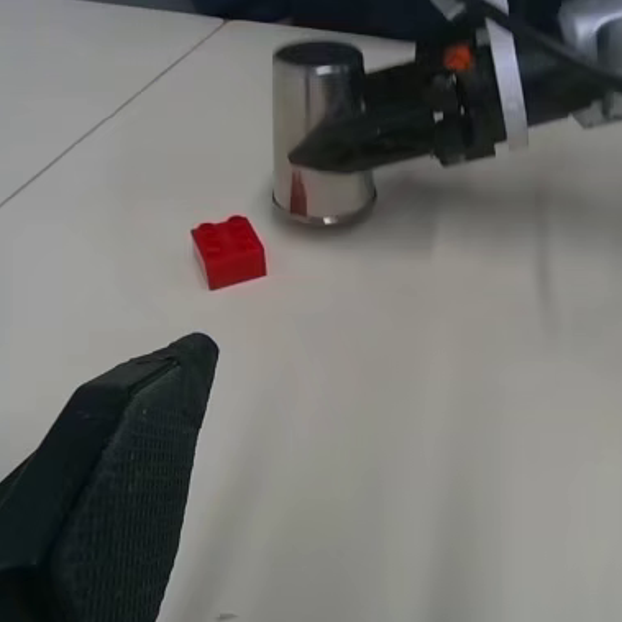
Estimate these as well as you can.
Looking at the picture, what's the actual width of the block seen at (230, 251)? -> Just about 0.033 m.
